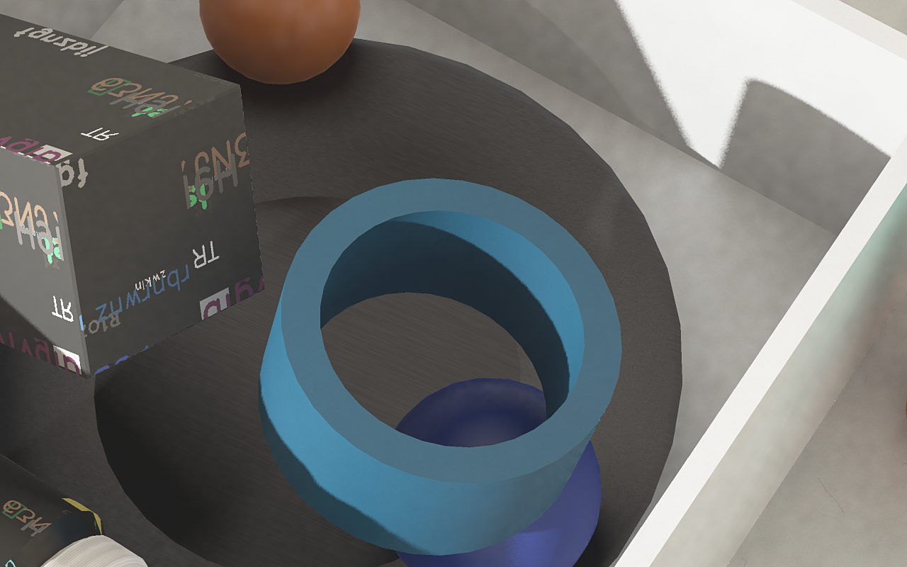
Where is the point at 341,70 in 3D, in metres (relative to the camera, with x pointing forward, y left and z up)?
(0.938, 0.038, 0.073)

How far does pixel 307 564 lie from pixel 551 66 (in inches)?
7.94

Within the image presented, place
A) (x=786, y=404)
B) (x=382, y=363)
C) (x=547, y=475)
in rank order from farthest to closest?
(x=382, y=363) → (x=786, y=404) → (x=547, y=475)

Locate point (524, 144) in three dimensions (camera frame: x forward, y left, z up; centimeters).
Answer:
(92.4, -2.4, 4.7)

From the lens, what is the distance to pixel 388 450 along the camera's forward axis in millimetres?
744

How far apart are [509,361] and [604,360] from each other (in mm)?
133

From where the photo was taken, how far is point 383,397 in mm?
897

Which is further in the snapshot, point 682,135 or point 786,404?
point 682,135

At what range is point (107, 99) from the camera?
789 millimetres

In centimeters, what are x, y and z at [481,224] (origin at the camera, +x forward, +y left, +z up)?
(79.0, -0.8, 1.7)

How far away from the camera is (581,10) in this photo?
91.0 cm

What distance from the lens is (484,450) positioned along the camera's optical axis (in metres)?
0.750

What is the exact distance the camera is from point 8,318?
79.4 centimetres

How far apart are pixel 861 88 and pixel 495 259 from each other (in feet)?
0.442

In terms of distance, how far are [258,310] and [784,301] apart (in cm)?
17.7

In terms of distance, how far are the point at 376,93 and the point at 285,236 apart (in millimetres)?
59

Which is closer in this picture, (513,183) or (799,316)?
(799,316)

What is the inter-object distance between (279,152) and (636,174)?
123 millimetres

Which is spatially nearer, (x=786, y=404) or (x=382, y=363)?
(x=786, y=404)

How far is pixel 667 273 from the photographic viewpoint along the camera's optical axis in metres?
0.894

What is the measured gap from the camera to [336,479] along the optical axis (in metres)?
0.762

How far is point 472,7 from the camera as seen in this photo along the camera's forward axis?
3.121 feet

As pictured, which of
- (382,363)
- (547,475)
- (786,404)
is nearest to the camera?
(547,475)
